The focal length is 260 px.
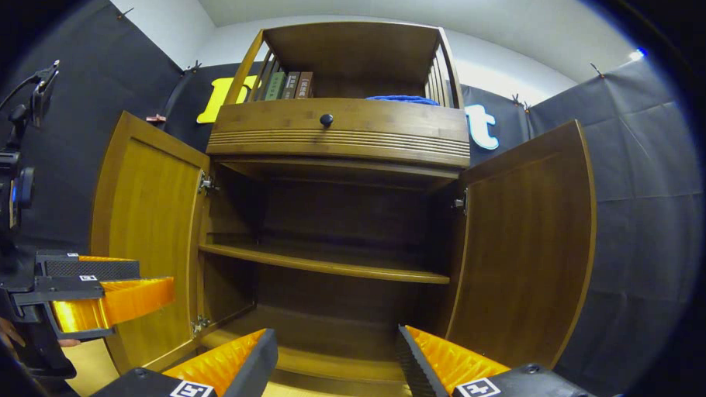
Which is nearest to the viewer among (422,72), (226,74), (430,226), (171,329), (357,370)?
(171,329)

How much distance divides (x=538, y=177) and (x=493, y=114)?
3.784ft

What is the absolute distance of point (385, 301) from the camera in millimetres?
748

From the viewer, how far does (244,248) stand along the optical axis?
529 millimetres

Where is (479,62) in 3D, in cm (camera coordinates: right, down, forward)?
(85.0, -104.5, 127.0)

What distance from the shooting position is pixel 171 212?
0.37 m

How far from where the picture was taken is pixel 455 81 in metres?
0.51

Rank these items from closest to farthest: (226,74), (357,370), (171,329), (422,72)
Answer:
1. (171,329)
2. (357,370)
3. (422,72)
4. (226,74)

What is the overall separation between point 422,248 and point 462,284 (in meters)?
0.35

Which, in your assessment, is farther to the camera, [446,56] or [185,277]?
[446,56]

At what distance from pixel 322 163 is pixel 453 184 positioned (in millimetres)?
274

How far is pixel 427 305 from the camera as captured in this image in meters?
0.53

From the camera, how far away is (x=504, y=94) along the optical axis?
118.6cm

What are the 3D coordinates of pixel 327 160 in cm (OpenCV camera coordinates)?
(-5.0, -8.3, 47.6)

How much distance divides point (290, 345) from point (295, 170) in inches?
20.39

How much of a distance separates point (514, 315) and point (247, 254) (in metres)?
0.47

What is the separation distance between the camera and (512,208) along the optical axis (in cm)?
28.7

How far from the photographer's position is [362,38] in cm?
67.1

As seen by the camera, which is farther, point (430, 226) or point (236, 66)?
point (236, 66)

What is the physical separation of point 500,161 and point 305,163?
0.35m

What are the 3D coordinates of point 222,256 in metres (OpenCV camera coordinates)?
(-0.336, 0.164, 0.561)

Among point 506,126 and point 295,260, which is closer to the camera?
point 295,260

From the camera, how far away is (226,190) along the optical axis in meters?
0.56
